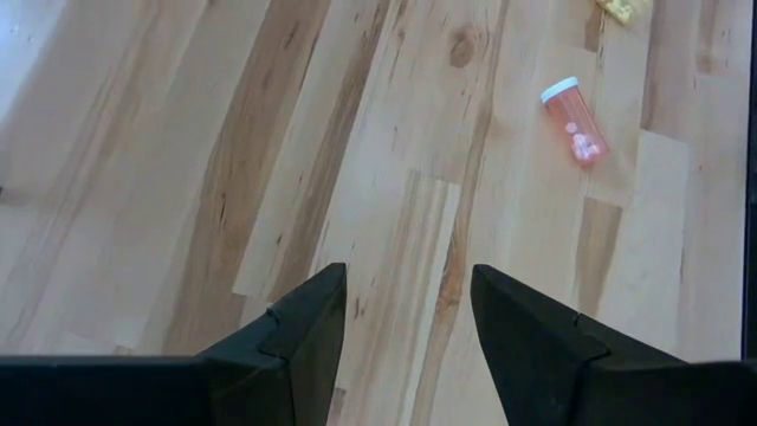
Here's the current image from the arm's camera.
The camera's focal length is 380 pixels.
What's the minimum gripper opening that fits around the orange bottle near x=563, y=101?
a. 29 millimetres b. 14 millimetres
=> a.
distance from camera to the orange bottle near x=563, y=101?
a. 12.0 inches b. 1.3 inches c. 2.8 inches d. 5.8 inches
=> a.
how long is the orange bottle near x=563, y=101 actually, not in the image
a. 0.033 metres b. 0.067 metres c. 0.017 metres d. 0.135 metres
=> b.
